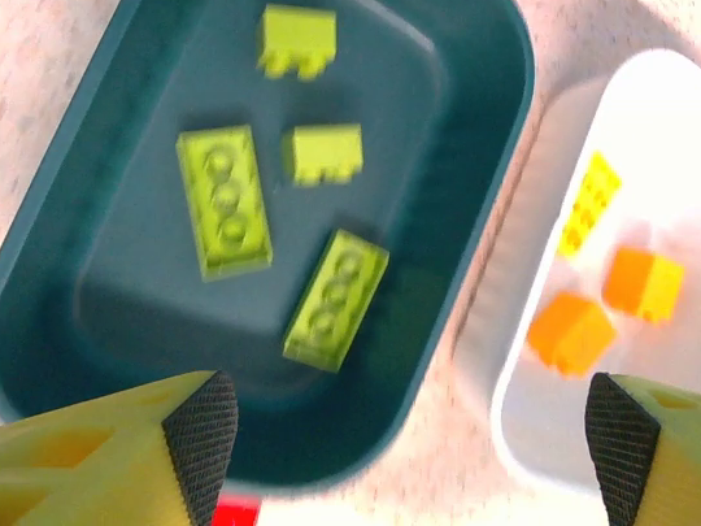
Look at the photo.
<question>What's the actual width across the orange-yellow lego @ x=573, y=331?</question>
<answer>42 mm</answer>
<question>Can you tell how far the teal tray @ x=101, y=305 is from the camera?</question>
<answer>226 mm</answer>
<question>distance from the orange-yellow lego @ x=573, y=331 to the teal tray @ x=101, y=305?</question>
<answer>250 mm</answer>
